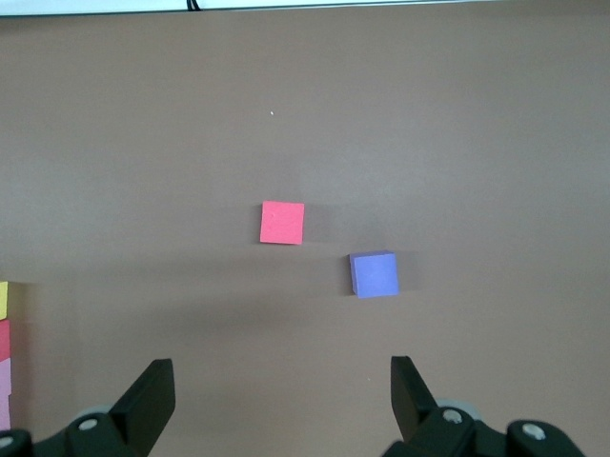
With a barrier placed midway between the pink block at (282, 216) and the purple block at (374, 268), which side of it in the image, left or right, would the arm reach to grab the purple block at (374, 268)?
Answer:
right
If the purple block at (374, 268) had been mistakenly moved to exactly where the pink block at (282, 216) is, which way would it need to go back in the image, left or right?
Answer:
right
